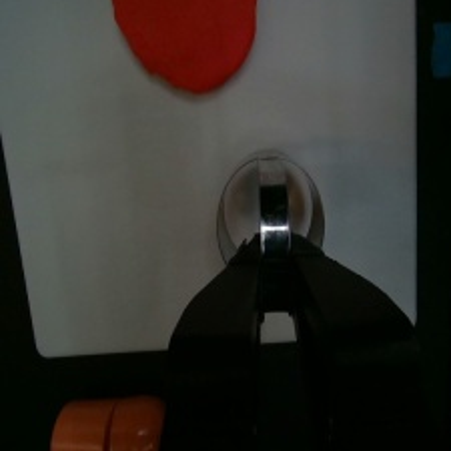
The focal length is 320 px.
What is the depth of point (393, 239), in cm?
22.0
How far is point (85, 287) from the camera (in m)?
0.229
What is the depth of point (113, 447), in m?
0.207
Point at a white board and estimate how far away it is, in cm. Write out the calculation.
Location: (119, 175)
Edges: (7, 155), (414, 152)
Size in pixels = sqrt((414 - 7)**2 + (155 - 152)**2) = 407 px
Actual size ~ 28.5 cm
Depth = focal length * actual size / size in pixels = 320 * 28.5 / 407 = 22.4 cm
